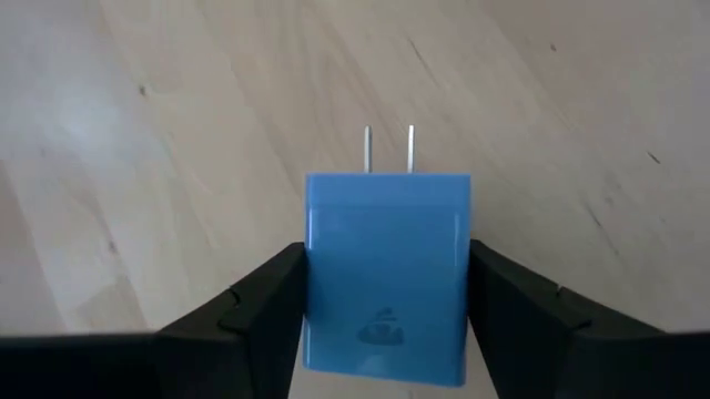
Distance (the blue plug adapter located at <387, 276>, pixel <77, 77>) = 7.7 inches
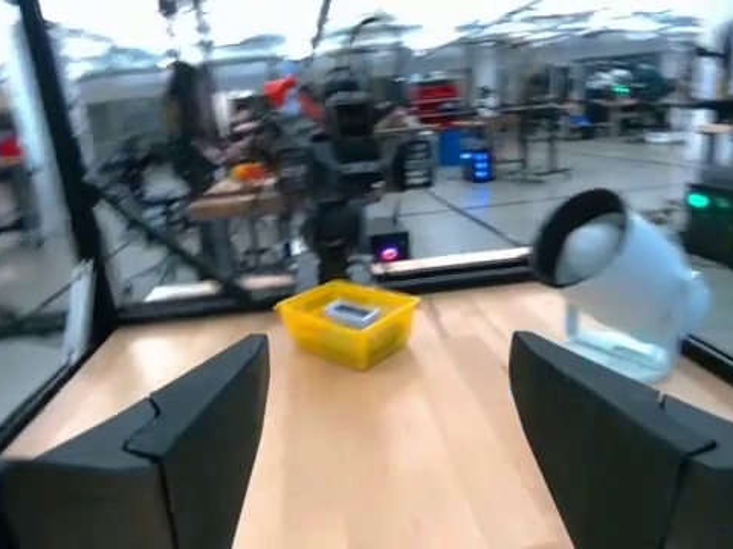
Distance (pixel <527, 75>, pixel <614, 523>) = 217.7 inches
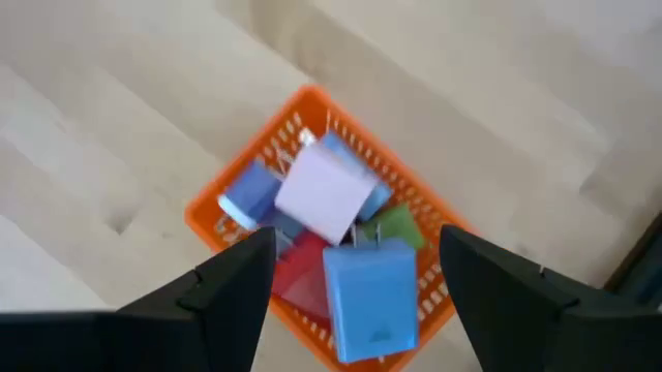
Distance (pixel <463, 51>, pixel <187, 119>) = 8.5 inches
